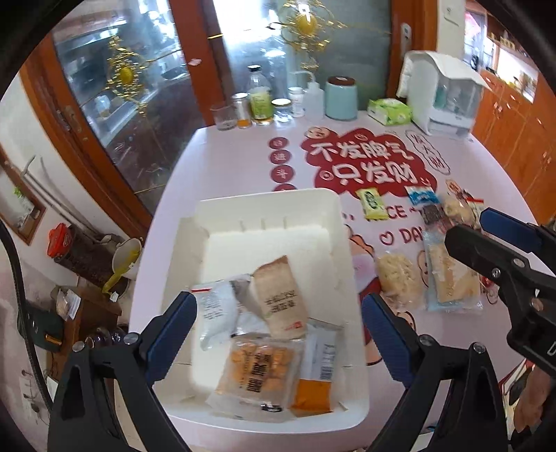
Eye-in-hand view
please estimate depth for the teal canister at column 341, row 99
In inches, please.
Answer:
20.6 inches
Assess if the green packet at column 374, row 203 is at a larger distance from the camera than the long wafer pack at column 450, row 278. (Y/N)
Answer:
Y
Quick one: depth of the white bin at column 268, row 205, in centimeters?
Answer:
33.3 centimeters
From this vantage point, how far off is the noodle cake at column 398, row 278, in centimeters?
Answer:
27.1 centimeters
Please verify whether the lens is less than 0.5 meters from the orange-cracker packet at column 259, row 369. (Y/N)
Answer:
Y
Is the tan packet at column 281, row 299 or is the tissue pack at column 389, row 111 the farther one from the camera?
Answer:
The tissue pack
